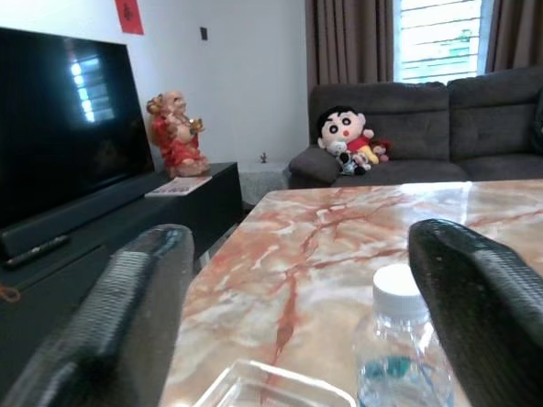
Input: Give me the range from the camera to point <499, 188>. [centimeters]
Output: Point <499, 188> sits about 72.7 cm away.
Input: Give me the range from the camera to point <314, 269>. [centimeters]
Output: Point <314, 269> sits about 49.9 cm away.
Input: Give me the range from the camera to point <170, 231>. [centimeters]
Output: Point <170, 231> sits about 9.1 cm away.
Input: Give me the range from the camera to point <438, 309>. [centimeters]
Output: Point <438, 309> sits about 8.6 cm away.
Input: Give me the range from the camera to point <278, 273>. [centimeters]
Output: Point <278, 273> sits about 50.0 cm away.
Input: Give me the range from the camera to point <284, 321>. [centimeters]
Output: Point <284, 321> sits about 39.8 cm away.
